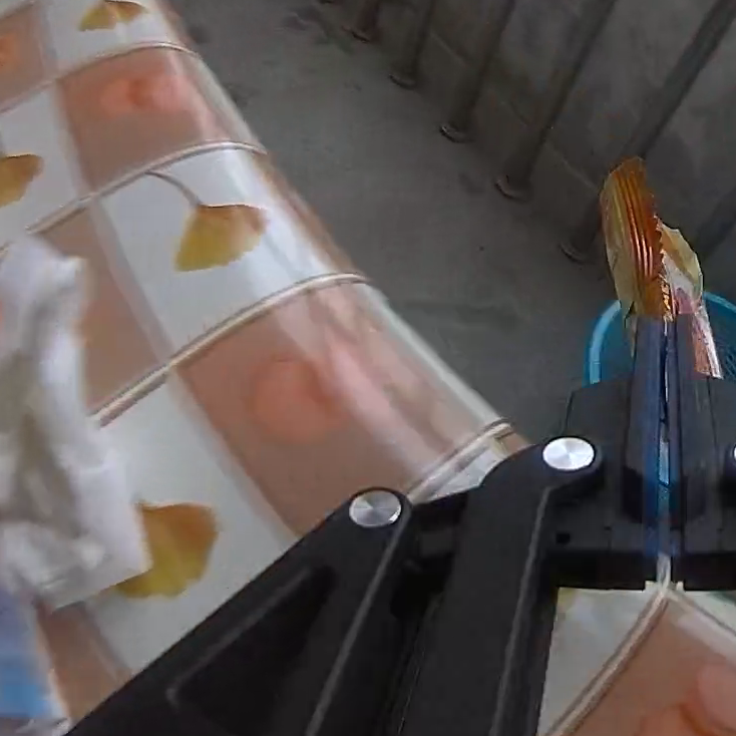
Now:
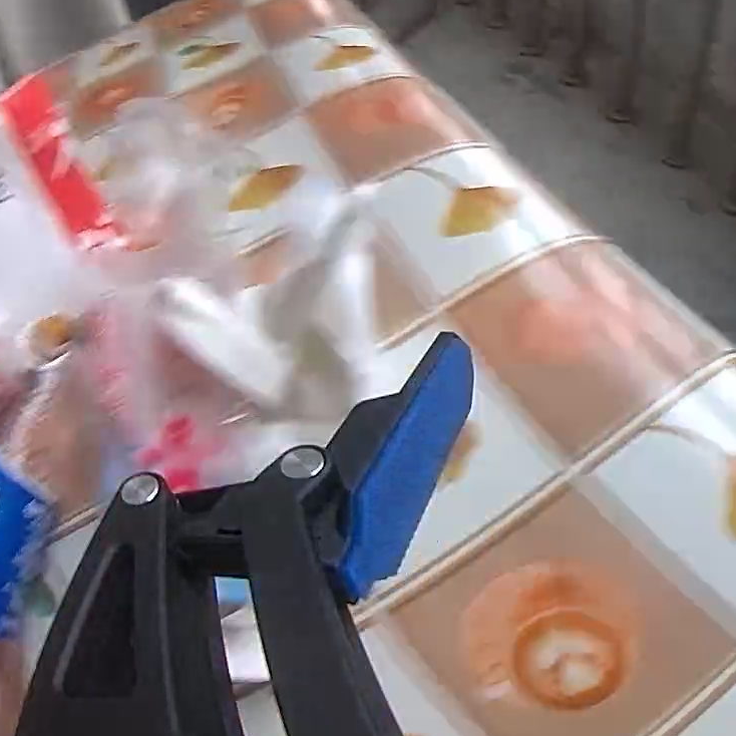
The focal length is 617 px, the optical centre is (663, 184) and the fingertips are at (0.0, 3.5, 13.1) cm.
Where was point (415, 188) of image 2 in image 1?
[154, 200]
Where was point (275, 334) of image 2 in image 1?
out of view
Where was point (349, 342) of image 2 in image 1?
[63, 446]
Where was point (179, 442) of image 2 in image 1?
out of view
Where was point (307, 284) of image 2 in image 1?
[20, 369]
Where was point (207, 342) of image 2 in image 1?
out of view
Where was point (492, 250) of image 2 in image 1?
[232, 290]
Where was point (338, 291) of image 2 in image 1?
[47, 391]
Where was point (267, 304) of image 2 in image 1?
out of view
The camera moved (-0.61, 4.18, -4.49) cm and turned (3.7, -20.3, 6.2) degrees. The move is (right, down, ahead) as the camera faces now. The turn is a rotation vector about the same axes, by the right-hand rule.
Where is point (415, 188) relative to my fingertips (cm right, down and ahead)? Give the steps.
Match in image 1: (154, 200)
Lens distortion: too large to triangulate
Estimated depth: about 32.5 cm
Right of the camera: about -13.9 cm
Down from the camera: about 0.2 cm
Offset = (right, down, depth) - fingertips = (-13.9, 0.2, 32.5) - (0.0, 3.5, 13.1) = (-13.9, -3.3, 19.4) cm
Between the fingers? no
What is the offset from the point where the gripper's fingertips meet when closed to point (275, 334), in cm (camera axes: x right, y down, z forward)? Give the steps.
Match in image 1: out of view, so can't triangulate
Estimated depth: about 18.5 cm
Right of the camera: about -14.0 cm
Down from the camera: about 5.4 cm
Offset = (right, down, depth) - fingertips = (-14.0, 5.4, 18.5) - (0.0, 3.5, 13.1) = (-14.0, 1.9, 5.4) cm
Between the fingers? no
